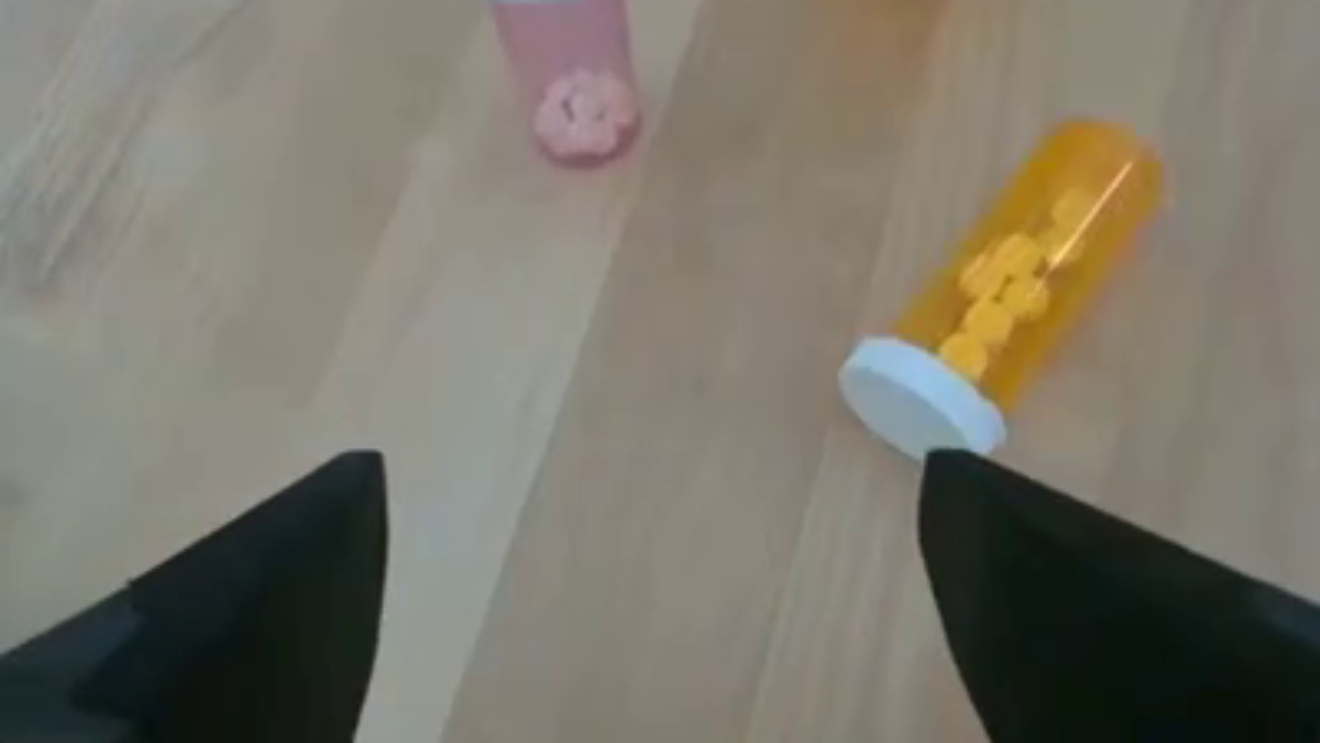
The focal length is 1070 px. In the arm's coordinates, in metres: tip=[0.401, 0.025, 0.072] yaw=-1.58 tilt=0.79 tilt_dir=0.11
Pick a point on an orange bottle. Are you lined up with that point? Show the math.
Orange bottle: pixel (1001, 308)
Spot straight below the gripper: (680, 625)
Gap right in the image: about 0.056 m
Gap up in the image: about 0.047 m
Image right, in the arm's axes = (cos(yaw), sin(yaw)) = (cos(-1.58), sin(-1.58)) = (-0.009, -1.000)
Image up, in the arm's axes = (-sin(yaw), cos(yaw)) = (1.000, -0.009)
Move = gap right * image right + gap up * image up = 0.056 * (-0.009, -1.000) + 0.047 * (1.000, -0.009) = (0.046, -0.056) m
New position = tip + move = (0.401, 0.025) + (0.046, -0.056) = (0.447, -0.031) m
Distance to move = sqrt(0.046^2 + (-0.056)^2) = 0.072 m
Lined up (within 0.02 m)? 0.072 >= 0.02, so no
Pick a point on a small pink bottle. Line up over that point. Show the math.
Small pink bottle: pixel (556, 4)
Spot straight below the gripper: (680, 625)
Gap right in the image: about -0.014 m
Gap up in the image: about 0.086 m
Image right, in the arm's axes = (cos(yaw), sin(yaw)) = (cos(-1.58), sin(-1.58)) = (-0.009, -1.000)
Image up, in the arm's axes = (-sin(yaw), cos(yaw)) = (1.000, -0.009)
Move = gap right * image right + gap up * image up = -0.014 * (-0.009, -1.000) + 0.086 * (1.000, -0.009) = (0.086, 0.013) m
New position = tip + move = (0.401, 0.025) + (0.086, 0.013) = (0.487, 0.038) m
Distance to move = sqrt(0.086^2 + 0.013^2) = 0.087 m
Already lined up (within 0.02 m)? 0.087 >= 0.02, so no
